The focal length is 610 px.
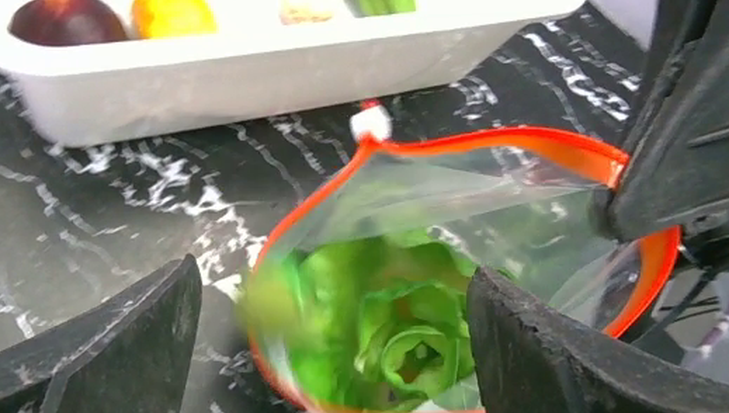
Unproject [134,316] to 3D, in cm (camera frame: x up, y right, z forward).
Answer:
(-1.9, -4.0, 10.3)

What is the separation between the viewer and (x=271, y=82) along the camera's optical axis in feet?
1.33

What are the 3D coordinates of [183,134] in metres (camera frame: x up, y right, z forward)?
(0.055, -0.138, 0.454)

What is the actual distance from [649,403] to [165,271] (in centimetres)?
9.8

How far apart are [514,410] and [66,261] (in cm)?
36.1

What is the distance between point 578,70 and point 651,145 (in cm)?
48.5

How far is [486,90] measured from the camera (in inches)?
23.00

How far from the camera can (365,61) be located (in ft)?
1.41

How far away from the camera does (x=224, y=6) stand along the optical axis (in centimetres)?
50.6

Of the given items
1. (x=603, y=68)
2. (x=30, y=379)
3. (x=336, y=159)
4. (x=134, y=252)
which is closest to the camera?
(x=30, y=379)

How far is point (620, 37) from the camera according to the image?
689 millimetres

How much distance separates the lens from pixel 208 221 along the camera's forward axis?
1.433ft

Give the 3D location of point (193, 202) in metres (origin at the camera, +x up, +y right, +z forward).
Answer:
(0.003, -0.125, 0.438)

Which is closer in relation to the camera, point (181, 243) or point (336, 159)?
point (181, 243)

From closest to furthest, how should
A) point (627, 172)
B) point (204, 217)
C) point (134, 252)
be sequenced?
point (627, 172) < point (134, 252) < point (204, 217)

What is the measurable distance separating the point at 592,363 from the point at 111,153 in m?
0.41

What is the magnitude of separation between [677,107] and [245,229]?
31.8 centimetres

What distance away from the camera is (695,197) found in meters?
0.20

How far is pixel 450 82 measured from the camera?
21.83 inches

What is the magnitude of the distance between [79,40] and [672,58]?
33.8cm

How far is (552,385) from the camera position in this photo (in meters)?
0.09

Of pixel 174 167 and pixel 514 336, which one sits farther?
pixel 174 167

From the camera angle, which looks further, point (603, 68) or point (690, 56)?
point (603, 68)
